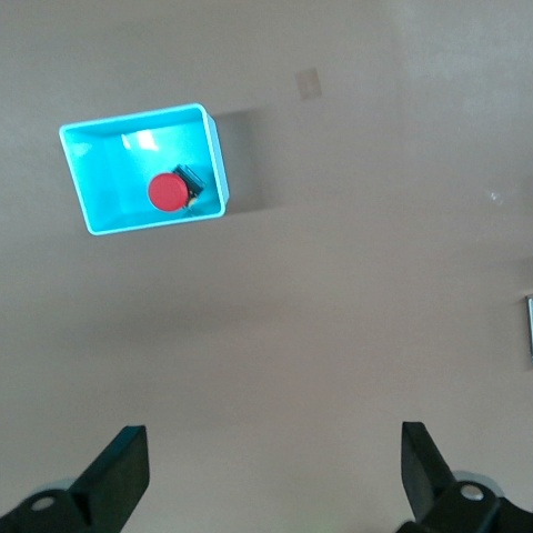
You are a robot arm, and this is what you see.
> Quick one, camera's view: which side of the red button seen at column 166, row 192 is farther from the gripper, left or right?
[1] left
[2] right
[1] left
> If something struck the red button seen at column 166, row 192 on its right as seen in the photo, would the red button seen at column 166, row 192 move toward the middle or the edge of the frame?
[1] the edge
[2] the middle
[1] the edge
